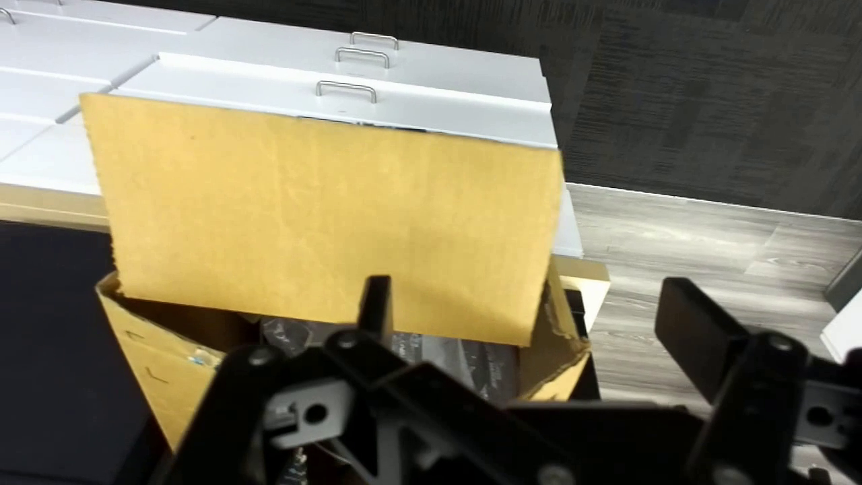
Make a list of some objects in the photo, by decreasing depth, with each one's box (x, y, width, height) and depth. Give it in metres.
white drawer cabinet: [160, 18, 390, 92], 1.035 m
white drawer cabinet: [0, 13, 183, 71], 0.939 m
white drawer cabinet: [118, 61, 438, 87], 0.894 m
white drawer cabinet: [0, 71, 110, 52], 0.781 m
white drawer cabinet: [0, 118, 50, 45], 0.698 m
white drawer cabinet: [0, 124, 100, 71], 0.667 m
brown cardboard box: [81, 94, 481, 252], 0.241 m

